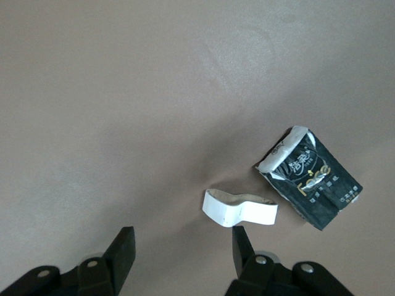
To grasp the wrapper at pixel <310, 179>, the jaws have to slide right.
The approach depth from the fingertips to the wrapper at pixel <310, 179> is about 2.7 centimetres.
